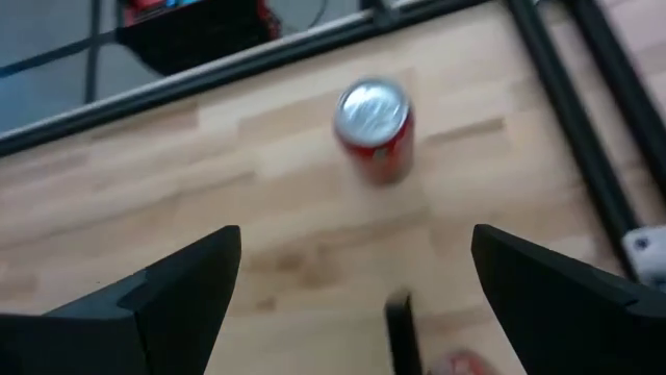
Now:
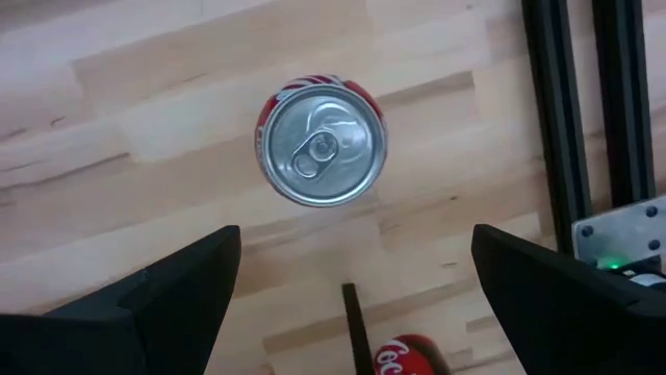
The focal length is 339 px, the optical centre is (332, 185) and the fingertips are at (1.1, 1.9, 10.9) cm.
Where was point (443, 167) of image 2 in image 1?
[486, 188]
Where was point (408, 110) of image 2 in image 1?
[453, 145]
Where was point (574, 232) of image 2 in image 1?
[627, 245]
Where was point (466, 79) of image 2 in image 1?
[499, 123]
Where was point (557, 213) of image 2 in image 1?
[608, 233]
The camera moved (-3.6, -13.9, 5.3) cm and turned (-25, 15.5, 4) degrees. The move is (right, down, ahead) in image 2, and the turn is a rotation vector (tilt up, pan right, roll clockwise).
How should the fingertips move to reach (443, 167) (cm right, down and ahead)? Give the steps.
Same point in image 1: (486, 188)
Lens distortion: small
With the camera's turn undone = (486, 188) rotated by (25, -15.5, -4) degrees = (388, 28)
Disparity in y = 28 - 167 = -139 px
Pixels from centre = 28 - 185 = -157 px
Depth = (focal length * move down - pixels from centre * move ahead) / disparity = (339 * (-13.9) - (-157) * 5.3) / (-139) = (-4712.1 - (-832.1)) / (-139) = -3880 / (-139) = 27.9 cm
Right of the camera = (x - centre x) * depth / focal length = (443 - 332) * 27.9 / 339 = 9.1 cm
Down from the camera = (y - centre y) * depth / focal length = (167 - 185) * 27.9 / 339 = -1.5 cm
From the fingertips = (right, down, depth) - fingertips = (9.1, -1.5, 27.9) - (1.1, 1.9, 10.9) = (8.0, -3.4, 17.0) cm
Between the fingers? no
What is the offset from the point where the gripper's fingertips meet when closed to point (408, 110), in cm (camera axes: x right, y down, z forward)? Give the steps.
Same point in image 1: (453, 145)
Lens distortion: small
With the camera's turn undone = (453, 145) rotated by (25, -15.5, -4) degrees = (358, -24)
Disparity in y = -24 - 110 = -134 px
Pixels from centre = -24 - 185 = -209 px
Depth = (focal length * move down - pixels from centre * move ahead) / disparity = (339 * (-13.9) - (-209) * 5.3) / (-134) = (-4712.1 - (-1107.7)) / (-134) = -3604.4 / (-134) = 26.9 cm
Right of the camera = (x - centre x) * depth / focal length = (408 - 332) * 26.9 / 339 = 6.0 cm
Down from the camera = (y - centre y) * depth / focal length = (110 - 185) * 26.9 / 339 = -6.0 cm
From the fingertips = (right, down, depth) - fingertips = (6.0, -6.0, 26.9) - (1.1, 1.9, 10.9) = (4.9, -7.9, 16.0) cm
Between the fingers? no
